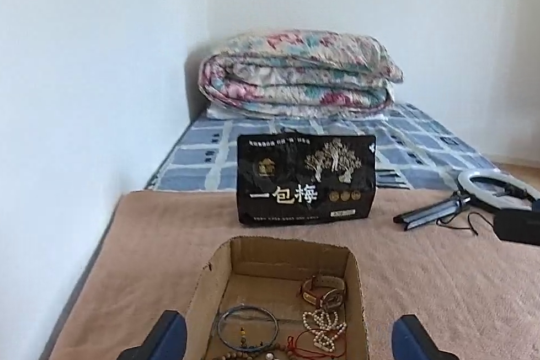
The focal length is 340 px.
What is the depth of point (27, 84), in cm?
28.6
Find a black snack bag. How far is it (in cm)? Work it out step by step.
Position in the image: (306, 187)
Endpoints: (236, 180), (376, 178)
Size in pixels = √((376 - 236)² + (180 - 178)²) = 140 px
True size ≈ 23.5 cm
Depth = focal length · true size / size in pixels = 340 · 23.5 / 140 = 57.1 cm
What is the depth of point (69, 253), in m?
0.416
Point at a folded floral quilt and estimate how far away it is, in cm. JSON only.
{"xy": [298, 74], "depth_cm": 110.5}
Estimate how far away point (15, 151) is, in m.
0.285
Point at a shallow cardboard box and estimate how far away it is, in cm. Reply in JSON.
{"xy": [197, 299], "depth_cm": 34.8}
